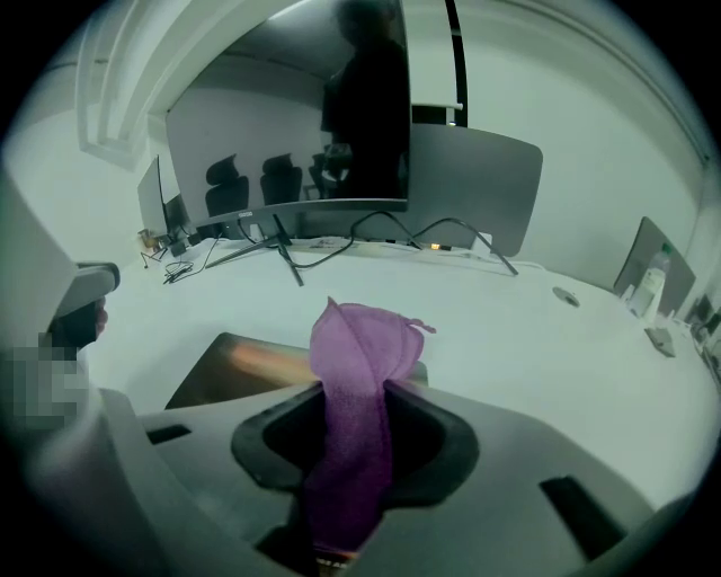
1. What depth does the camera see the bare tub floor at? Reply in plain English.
I don't see the bare tub floor anywhere in the frame.
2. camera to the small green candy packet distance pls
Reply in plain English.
This image doesn't seem to have a small green candy packet in it.
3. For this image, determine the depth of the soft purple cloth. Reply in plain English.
Looking through the camera, the soft purple cloth is about 10 centimetres away.
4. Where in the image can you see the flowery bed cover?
I don't see any flowery bed cover in this image.
